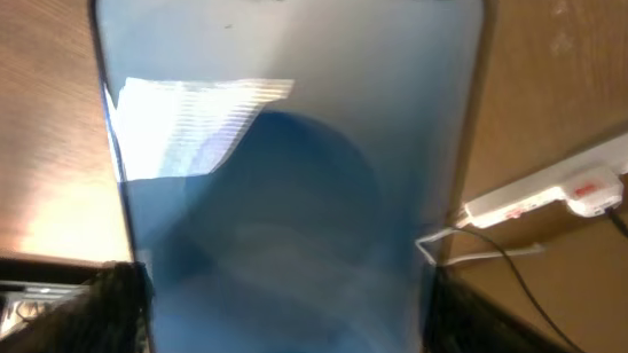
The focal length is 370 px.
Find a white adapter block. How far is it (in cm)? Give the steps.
Position in the image: (559, 182)
Opposite edges: (557, 164), (579, 213)
Apparent size = √((579 - 557)² + (213 - 164)²) = 54 px
Actual size ≈ 5.8 cm
Distance from the camera = focal length × actual size / apparent size = 370 × 5.8 / 54 = 39.7 cm
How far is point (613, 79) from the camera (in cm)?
30.4
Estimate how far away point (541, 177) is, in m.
0.431
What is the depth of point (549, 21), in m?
0.235
